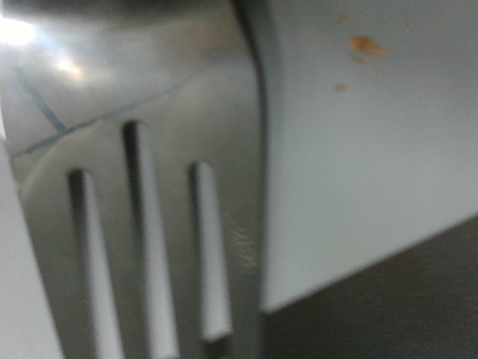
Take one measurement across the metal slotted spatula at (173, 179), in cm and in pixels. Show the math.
Real size ≈ 4.2 cm
Opposite edges: (17, 179), (262, 179)
Apparent size = 262 − 17 = 245 px
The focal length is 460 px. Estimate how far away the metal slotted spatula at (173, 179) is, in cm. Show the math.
Distance from the camera = focal length × real size / apparent size = 460 × 4.2 / 245 = 7.9 cm
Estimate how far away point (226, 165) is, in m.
0.081
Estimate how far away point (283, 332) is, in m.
0.096
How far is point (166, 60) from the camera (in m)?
0.072
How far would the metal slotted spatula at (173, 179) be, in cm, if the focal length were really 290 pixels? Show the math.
Distance from the camera = focal length × real size / apparent size = 290 × 4.2 / 245 = 5.0 cm
